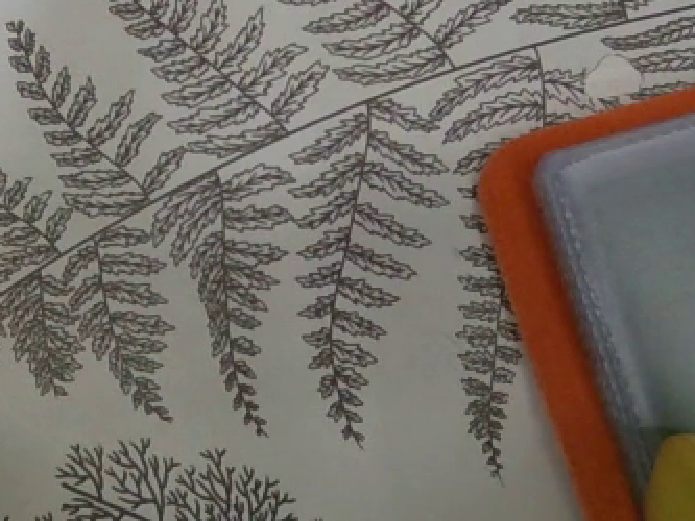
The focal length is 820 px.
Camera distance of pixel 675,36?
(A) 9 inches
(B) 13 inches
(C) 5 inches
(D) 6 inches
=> (C)
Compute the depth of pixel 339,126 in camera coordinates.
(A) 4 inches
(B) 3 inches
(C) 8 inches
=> (A)
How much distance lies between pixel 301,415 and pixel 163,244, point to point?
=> 1 inch.
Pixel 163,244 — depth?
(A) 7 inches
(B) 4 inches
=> (B)
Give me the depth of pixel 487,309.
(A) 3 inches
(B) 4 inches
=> (B)
